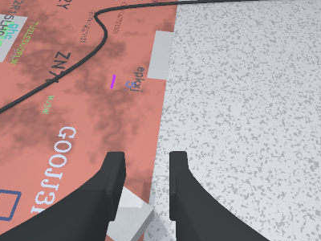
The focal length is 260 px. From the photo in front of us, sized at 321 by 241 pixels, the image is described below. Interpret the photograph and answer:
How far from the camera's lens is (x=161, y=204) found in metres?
0.229

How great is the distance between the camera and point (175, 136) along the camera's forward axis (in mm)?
261

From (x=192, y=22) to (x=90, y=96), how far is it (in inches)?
6.59

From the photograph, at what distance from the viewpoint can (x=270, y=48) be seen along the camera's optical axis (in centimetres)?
32.2

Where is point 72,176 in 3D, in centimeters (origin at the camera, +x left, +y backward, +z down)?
(7.8, -24.1, 5.0)

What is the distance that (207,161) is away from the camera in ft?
0.815

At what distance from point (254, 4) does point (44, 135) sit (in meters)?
0.319

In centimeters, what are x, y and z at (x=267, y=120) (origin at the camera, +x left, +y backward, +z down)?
(-11.2, -27.1, 0.0)

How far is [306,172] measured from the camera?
0.794 feet

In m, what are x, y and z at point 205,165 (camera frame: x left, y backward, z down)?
(-0.042, -0.246, 0.043)

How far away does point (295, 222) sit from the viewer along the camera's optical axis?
8.66 inches

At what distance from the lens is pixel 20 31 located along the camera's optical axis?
333mm

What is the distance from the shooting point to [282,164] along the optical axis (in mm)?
246

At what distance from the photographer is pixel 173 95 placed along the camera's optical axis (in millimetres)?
287

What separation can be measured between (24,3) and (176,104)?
0.253m
